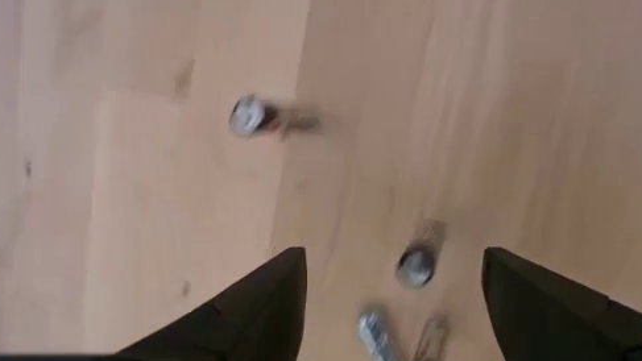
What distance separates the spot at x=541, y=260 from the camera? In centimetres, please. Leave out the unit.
13.8
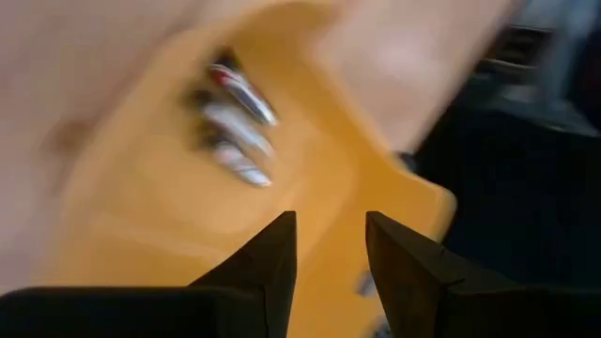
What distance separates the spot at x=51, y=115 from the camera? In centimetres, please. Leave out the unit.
12.3
